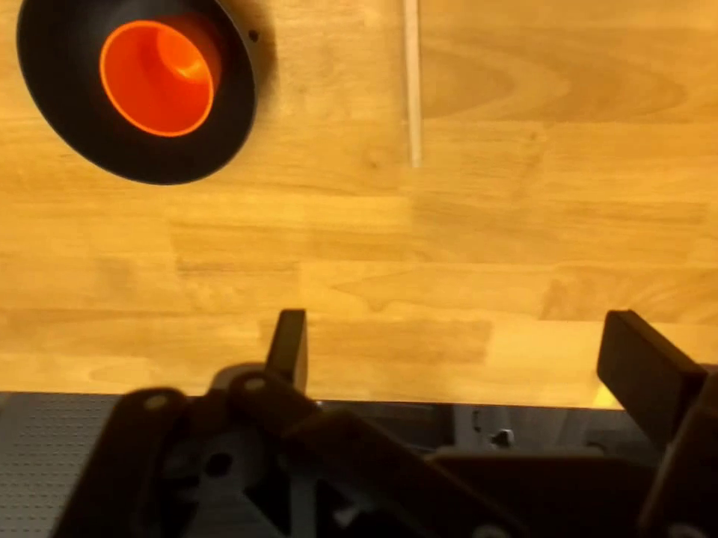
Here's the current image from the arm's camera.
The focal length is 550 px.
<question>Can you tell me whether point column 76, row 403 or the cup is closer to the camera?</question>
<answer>cup</answer>
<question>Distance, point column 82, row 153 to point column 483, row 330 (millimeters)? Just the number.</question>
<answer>443</answer>
